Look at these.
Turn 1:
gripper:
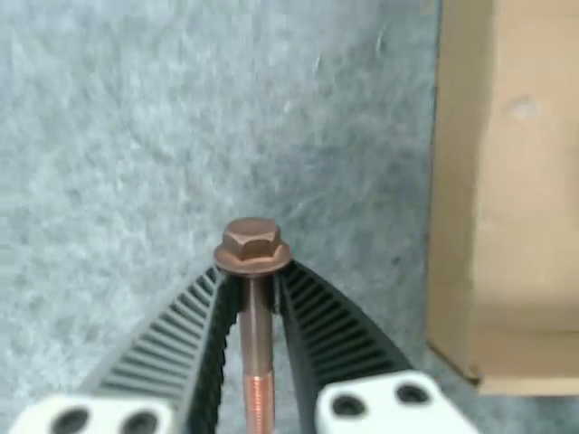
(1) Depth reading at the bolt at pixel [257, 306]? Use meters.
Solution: roughly 0.114 metres
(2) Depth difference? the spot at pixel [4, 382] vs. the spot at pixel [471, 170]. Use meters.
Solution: roughly 0.025 metres
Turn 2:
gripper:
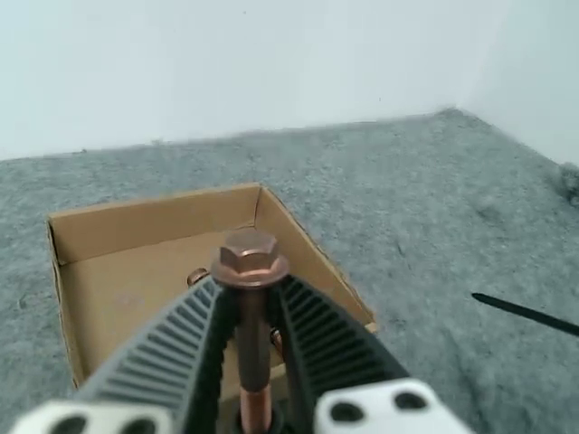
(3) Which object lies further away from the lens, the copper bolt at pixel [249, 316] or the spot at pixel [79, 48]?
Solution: the spot at pixel [79, 48]
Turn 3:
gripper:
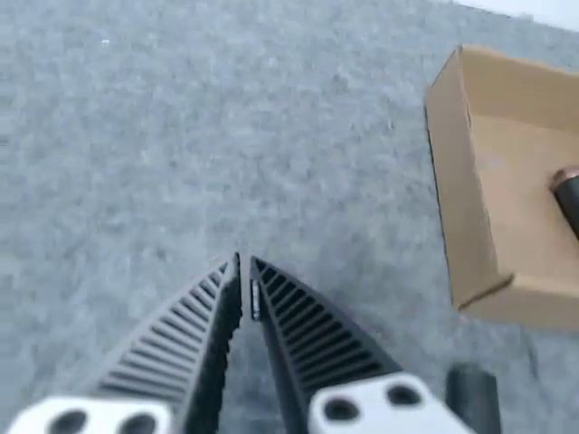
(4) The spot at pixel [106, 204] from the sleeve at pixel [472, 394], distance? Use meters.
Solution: roughly 0.175 metres
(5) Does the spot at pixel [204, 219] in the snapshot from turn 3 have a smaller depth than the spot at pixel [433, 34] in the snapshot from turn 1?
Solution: no
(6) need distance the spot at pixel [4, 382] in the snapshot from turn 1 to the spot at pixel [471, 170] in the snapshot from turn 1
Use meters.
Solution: roughly 0.190 metres
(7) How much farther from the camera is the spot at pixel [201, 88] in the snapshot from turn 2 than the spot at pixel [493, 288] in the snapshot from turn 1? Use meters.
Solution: 0.262 metres
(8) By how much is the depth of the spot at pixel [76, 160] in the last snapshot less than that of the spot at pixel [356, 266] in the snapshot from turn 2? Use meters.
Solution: 0.126 metres
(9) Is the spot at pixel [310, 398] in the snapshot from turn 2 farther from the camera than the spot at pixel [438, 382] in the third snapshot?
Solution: no
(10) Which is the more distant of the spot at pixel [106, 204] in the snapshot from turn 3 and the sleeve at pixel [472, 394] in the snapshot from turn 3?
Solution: the spot at pixel [106, 204] in the snapshot from turn 3
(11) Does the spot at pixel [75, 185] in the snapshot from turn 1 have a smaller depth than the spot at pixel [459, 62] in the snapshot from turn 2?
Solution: yes
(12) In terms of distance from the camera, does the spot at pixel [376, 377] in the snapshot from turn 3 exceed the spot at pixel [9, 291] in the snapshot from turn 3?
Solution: no
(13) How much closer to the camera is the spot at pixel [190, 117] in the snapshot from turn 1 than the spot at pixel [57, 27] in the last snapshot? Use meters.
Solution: 0.094 metres
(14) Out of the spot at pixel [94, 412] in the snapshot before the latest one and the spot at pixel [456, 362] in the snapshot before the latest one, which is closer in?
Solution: the spot at pixel [94, 412] in the snapshot before the latest one
